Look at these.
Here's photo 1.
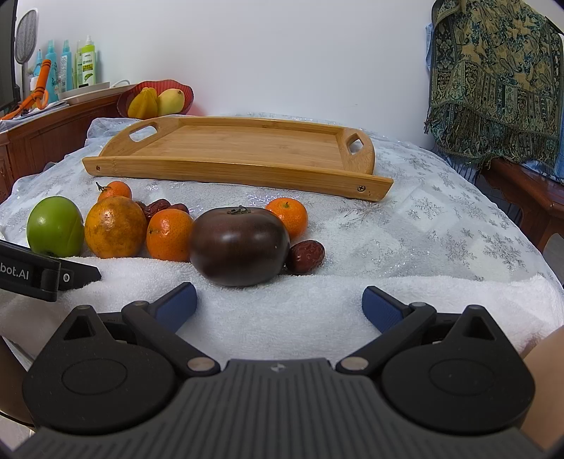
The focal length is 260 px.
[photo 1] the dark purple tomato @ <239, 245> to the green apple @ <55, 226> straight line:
0.158 m
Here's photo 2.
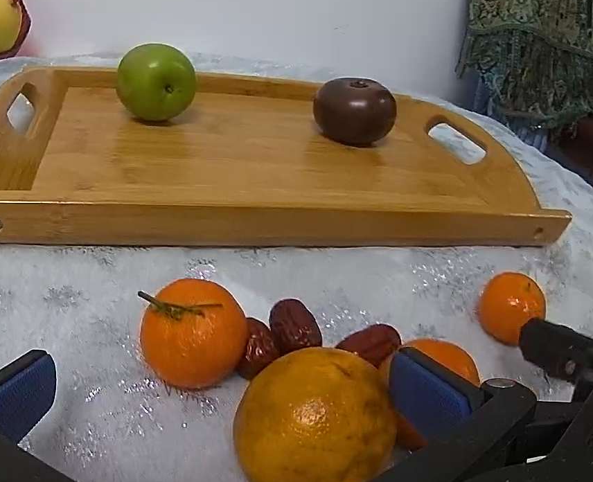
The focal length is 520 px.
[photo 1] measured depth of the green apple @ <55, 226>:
0.155 m
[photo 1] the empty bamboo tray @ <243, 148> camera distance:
0.359 m
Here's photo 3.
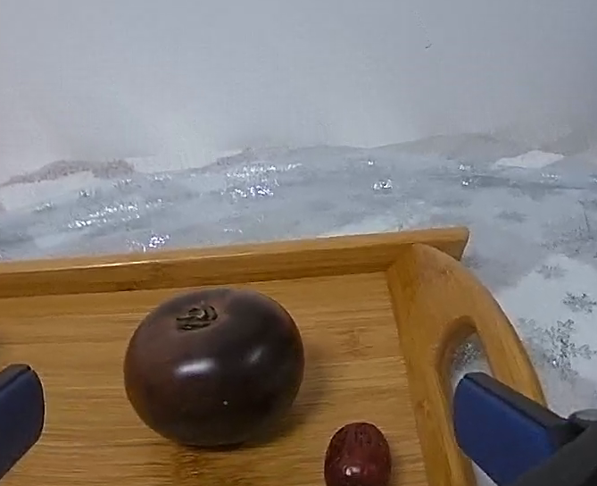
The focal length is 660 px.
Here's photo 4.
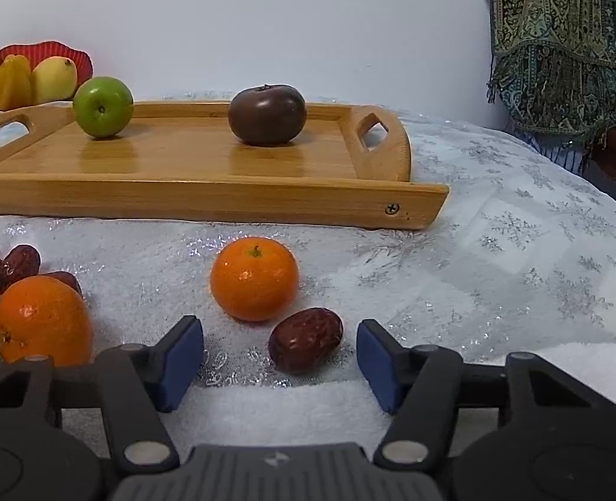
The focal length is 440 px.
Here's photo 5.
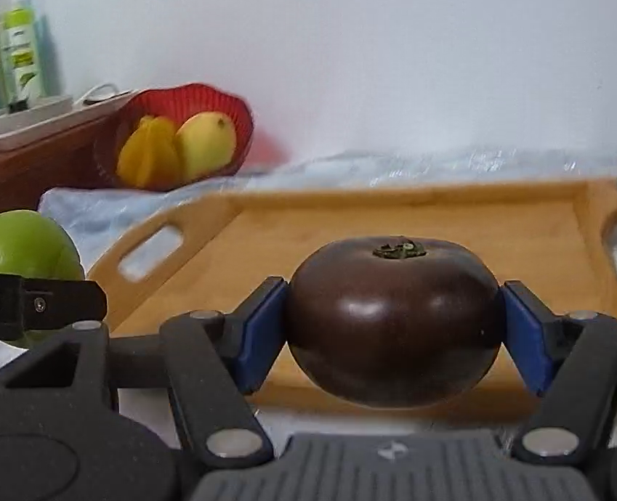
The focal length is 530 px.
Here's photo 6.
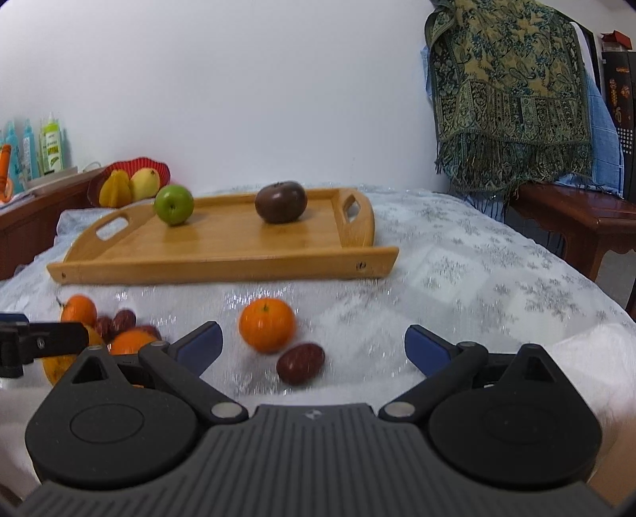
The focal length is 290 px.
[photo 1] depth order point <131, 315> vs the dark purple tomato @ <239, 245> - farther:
the dark purple tomato @ <239, 245>
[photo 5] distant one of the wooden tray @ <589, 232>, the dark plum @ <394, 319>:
the wooden tray
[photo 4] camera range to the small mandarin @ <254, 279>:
0.176 m
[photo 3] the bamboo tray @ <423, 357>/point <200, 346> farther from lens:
the bamboo tray @ <423, 357>
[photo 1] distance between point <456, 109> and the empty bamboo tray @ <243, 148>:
0.582 m
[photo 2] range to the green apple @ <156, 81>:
0.345 m
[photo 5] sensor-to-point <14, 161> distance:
0.580 m
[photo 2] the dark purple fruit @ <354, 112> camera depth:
0.388 m
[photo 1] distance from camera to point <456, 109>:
0.529 m
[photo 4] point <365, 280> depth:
0.213 m
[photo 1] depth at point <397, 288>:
0.148 m
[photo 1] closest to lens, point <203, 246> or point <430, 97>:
point <203, 246>
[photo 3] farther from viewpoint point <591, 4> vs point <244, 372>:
point <591, 4>
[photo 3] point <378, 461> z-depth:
0.208 m
